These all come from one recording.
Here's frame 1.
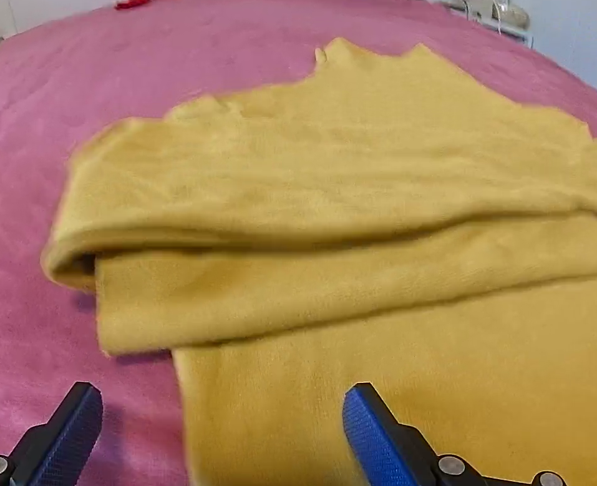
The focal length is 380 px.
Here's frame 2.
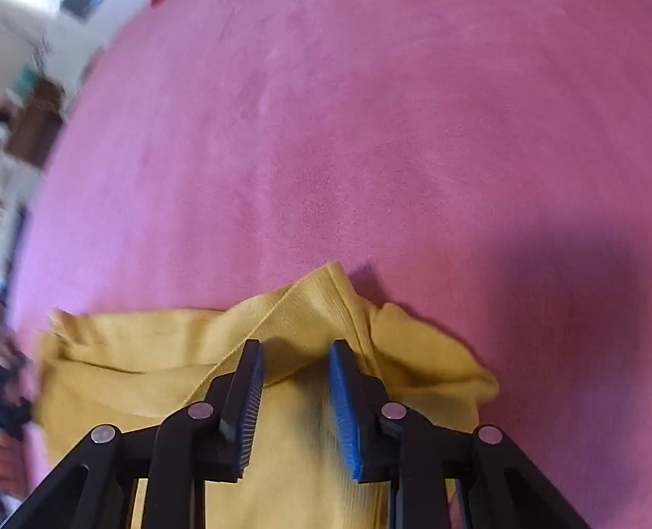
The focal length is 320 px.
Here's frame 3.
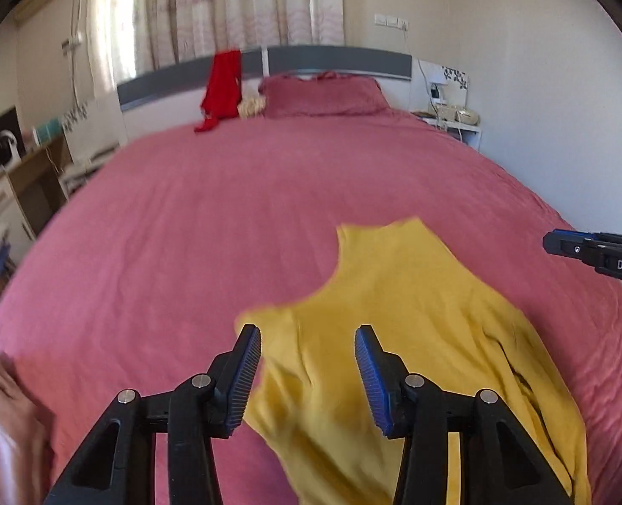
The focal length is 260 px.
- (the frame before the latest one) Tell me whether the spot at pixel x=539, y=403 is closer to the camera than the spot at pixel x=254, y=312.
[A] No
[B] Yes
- B
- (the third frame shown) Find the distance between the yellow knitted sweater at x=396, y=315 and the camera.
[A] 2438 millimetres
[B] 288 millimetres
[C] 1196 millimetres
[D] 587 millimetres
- B
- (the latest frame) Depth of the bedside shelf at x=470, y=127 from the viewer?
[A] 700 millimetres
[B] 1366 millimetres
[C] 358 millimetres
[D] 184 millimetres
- B
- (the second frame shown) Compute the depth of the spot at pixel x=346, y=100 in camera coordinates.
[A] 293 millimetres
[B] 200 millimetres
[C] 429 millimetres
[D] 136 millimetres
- B
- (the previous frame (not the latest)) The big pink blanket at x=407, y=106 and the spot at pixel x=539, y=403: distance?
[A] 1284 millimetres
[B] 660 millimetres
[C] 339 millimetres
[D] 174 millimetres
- D
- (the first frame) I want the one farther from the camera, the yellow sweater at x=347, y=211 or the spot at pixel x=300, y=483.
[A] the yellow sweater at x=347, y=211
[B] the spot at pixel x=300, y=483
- A
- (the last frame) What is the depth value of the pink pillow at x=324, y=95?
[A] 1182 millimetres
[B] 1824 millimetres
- A
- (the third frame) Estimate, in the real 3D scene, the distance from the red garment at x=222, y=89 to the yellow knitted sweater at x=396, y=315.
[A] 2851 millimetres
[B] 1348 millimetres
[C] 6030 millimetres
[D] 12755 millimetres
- B
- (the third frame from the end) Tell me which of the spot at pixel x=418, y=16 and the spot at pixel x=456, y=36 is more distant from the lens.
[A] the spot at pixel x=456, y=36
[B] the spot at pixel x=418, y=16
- B
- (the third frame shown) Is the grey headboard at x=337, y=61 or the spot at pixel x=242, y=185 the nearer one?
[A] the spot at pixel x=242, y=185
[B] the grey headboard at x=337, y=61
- A
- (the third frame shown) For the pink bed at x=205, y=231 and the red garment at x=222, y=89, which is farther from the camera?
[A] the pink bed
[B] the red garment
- B
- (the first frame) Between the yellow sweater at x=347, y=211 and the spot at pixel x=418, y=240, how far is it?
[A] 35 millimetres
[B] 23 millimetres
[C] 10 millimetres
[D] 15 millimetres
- A
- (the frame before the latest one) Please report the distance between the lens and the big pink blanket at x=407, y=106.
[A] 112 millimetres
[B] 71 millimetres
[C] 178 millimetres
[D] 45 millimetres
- C
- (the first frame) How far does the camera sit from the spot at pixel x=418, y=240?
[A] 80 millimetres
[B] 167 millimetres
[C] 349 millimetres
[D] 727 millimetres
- B
